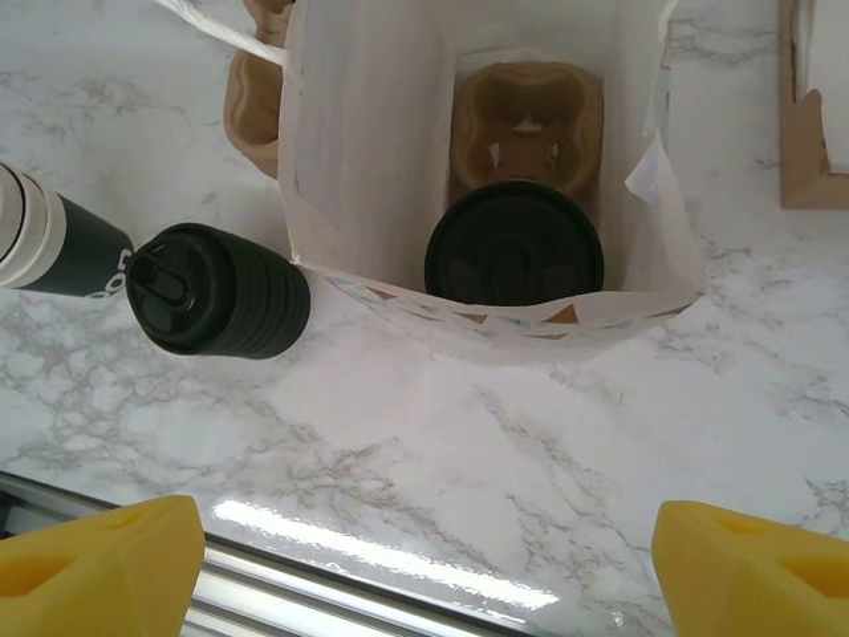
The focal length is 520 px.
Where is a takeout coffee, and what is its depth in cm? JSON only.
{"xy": [516, 244], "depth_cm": 25.3}
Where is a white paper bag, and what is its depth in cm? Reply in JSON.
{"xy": [360, 159], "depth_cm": 22.3}
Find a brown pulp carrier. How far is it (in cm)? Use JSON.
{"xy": [529, 112], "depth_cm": 40.6}
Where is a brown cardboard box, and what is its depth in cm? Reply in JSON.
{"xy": [812, 120], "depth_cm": 33.6}
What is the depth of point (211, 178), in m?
0.47
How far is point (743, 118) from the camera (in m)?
0.39
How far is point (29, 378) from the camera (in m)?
0.47
